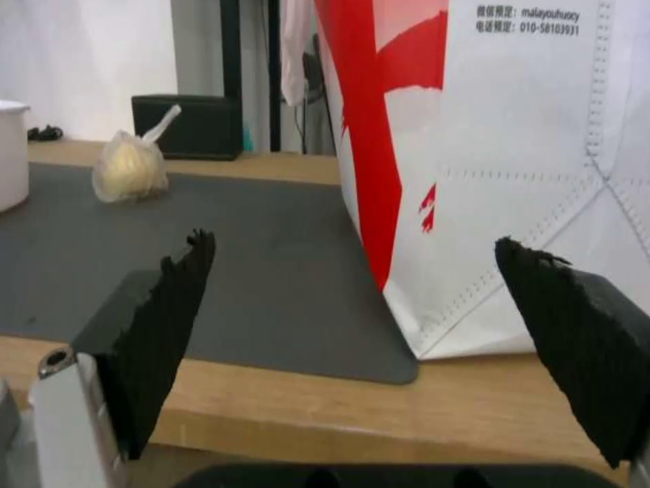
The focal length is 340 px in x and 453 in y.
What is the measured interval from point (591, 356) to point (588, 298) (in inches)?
0.44

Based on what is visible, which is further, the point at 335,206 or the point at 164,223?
the point at 335,206

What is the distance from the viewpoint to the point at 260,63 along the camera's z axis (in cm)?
134.4

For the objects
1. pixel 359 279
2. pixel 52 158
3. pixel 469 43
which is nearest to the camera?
pixel 469 43

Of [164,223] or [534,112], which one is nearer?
[534,112]

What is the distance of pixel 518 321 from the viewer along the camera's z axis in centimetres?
21.9

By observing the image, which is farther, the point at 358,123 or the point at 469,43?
the point at 358,123

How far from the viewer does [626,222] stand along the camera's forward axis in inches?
8.09

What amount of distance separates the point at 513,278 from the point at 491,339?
4.85 inches

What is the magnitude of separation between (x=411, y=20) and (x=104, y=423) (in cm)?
20.6

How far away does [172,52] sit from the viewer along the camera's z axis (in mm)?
803

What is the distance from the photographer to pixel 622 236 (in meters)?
0.21

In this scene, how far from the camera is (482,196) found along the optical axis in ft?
0.67

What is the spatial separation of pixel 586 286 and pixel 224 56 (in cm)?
97.3

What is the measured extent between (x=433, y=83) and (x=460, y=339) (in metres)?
0.12

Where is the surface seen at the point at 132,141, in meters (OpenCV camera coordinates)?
(-0.272, -0.108, 0.472)

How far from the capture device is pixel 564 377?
0.309 feet

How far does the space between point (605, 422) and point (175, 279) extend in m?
0.12

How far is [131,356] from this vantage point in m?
0.08

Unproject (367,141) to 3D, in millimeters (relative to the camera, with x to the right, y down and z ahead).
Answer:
(30, -56, 244)

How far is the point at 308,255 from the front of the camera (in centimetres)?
37.0

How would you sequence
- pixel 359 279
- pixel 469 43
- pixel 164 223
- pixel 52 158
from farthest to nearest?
pixel 52 158, pixel 164 223, pixel 359 279, pixel 469 43

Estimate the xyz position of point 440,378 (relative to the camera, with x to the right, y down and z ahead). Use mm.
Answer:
(78, 68, 224)
